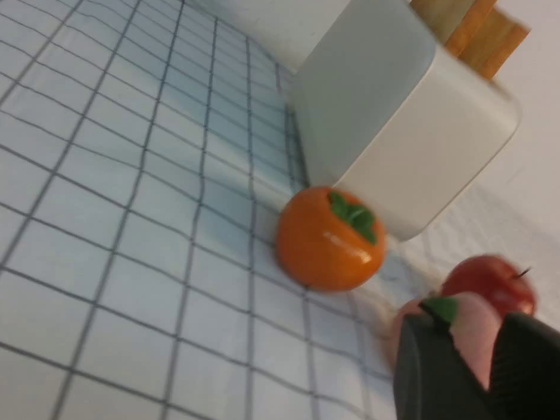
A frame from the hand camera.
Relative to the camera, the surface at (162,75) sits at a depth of 50 cm.
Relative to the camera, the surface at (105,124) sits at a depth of 38 cm.
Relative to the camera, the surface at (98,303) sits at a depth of 26 cm.
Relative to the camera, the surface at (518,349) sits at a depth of 10 cm.
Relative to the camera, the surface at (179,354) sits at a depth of 27 cm.
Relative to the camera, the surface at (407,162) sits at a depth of 47 cm.
